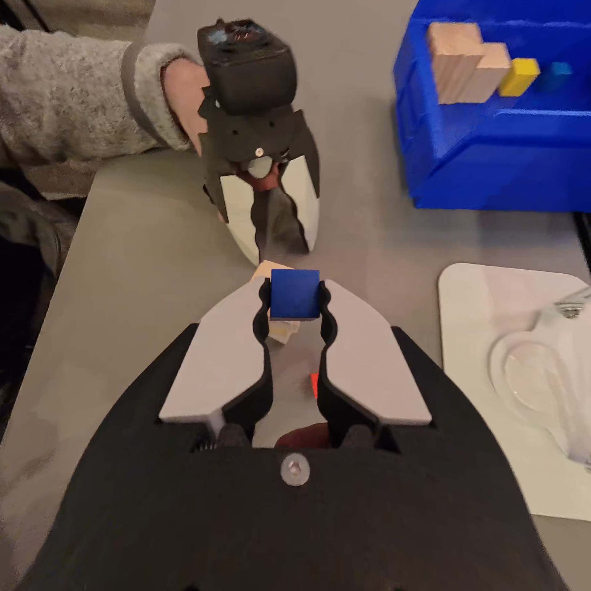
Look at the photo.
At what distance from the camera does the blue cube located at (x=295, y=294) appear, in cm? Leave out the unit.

12.6

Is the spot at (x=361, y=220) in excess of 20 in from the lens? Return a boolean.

false

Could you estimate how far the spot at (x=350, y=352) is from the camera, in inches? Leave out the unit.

3.2

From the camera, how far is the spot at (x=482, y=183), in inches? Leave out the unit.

9.7

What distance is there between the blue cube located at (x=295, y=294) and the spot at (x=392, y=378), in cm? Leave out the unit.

6.5

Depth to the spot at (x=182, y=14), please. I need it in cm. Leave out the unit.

38.8

